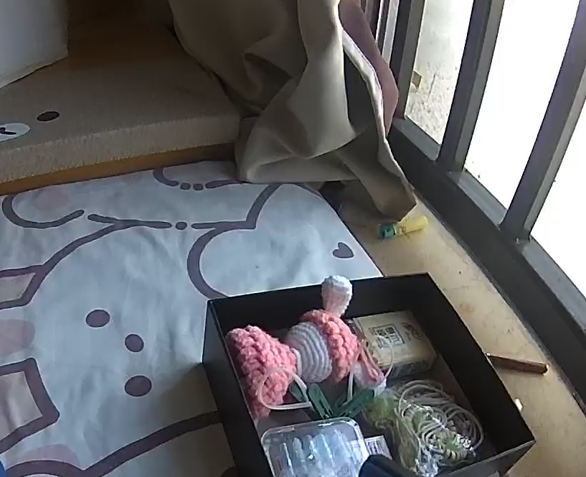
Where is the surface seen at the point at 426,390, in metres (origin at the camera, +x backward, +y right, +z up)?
(-0.412, 0.111, -0.117)

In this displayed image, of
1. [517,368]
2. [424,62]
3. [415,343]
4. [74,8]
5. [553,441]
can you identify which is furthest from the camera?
[74,8]

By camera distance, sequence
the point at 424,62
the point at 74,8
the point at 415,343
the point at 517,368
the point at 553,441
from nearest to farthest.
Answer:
the point at 415,343 < the point at 553,441 < the point at 517,368 < the point at 424,62 < the point at 74,8

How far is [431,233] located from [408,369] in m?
0.32

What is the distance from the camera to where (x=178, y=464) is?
13.49 inches

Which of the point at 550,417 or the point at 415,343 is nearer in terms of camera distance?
the point at 415,343

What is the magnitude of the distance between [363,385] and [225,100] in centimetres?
40.7

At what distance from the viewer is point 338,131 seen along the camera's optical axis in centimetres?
60.0

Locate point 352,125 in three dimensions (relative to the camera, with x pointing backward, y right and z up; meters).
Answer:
(-0.608, 0.071, 0.130)

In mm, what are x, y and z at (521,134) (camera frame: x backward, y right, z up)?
(-530, 245, 117)

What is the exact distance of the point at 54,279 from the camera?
46.6 cm

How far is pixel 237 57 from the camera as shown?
0.71 metres

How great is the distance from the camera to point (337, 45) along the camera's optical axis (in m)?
0.54

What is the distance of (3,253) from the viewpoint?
0.49 meters

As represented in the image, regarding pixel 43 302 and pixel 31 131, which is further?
pixel 31 131

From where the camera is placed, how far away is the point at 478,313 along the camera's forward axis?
1.977ft

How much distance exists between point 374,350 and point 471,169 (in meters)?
0.30

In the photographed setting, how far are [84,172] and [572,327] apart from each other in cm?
54.9

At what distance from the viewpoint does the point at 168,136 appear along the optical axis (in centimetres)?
61.0

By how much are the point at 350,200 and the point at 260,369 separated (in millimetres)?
405

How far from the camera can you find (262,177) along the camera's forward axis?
64.1 centimetres

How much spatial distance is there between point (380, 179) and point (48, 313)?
16.55 inches

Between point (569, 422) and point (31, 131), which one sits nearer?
point (569, 422)
